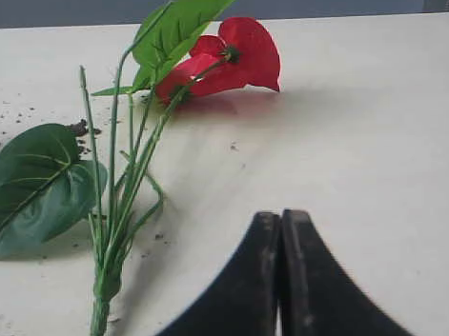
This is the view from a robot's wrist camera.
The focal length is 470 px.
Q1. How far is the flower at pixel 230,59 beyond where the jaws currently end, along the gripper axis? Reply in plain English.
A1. That'd be 36.5 cm.

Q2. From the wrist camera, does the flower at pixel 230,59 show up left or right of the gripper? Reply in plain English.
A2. Easy: left.

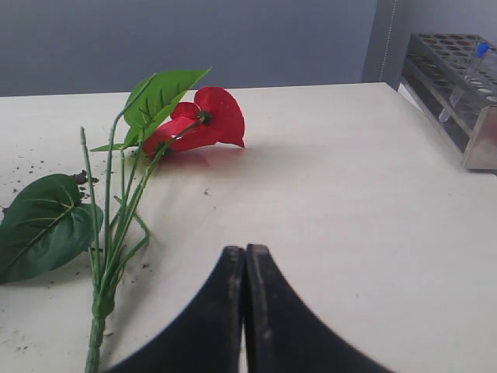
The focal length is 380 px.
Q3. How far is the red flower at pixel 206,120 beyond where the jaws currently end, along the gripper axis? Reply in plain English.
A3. That'd be 36.6 cm.

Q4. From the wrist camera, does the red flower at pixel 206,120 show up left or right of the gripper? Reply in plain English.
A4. Easy: left.

